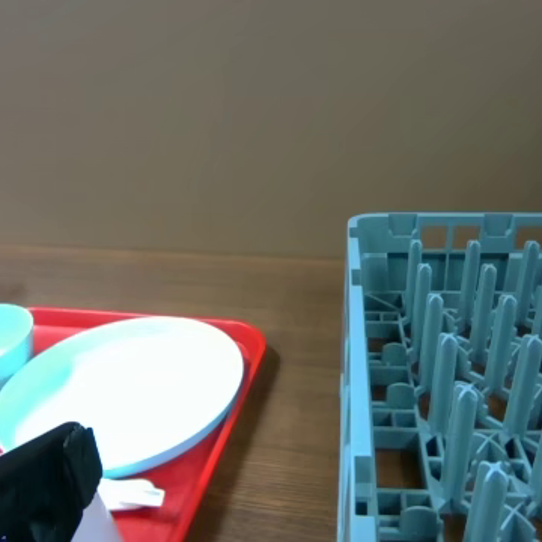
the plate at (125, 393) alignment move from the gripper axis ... 16.3 centimeters left, then 18.5 centimeters down
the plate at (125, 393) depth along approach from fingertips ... 24.6 centimeters
